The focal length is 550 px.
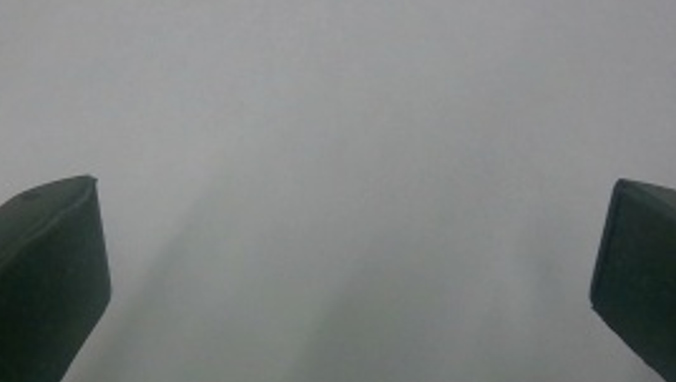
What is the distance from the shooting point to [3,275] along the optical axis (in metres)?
0.065

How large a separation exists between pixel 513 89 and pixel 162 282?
114 mm

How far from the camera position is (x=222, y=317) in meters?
0.137

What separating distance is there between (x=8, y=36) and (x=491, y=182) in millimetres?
195

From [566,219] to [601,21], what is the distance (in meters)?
0.071

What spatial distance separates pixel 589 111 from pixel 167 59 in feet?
0.450

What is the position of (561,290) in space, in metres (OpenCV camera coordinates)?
(0.052, 0.023, 0.129)

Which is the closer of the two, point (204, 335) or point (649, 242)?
point (649, 242)

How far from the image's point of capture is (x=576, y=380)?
11.8 centimetres

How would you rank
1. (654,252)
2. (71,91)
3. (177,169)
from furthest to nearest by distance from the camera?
(71,91) → (177,169) → (654,252)

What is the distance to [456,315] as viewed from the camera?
12.9cm

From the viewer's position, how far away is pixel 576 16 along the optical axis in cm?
17.3

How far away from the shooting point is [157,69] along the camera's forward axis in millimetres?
190

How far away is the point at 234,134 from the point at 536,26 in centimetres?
9.9

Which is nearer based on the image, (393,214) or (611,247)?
(611,247)

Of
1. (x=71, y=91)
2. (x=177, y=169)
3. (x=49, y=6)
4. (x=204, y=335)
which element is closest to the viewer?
(x=204, y=335)

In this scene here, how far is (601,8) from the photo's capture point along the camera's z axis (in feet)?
0.568

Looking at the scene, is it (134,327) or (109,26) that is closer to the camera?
(134,327)

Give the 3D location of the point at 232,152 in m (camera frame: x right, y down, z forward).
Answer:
(-0.032, -0.012, 0.165)

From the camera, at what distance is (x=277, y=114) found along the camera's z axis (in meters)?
0.170

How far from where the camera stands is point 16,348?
0.220ft

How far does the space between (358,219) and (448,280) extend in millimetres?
29

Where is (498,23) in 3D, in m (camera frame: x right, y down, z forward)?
(0.050, -0.052, 0.177)
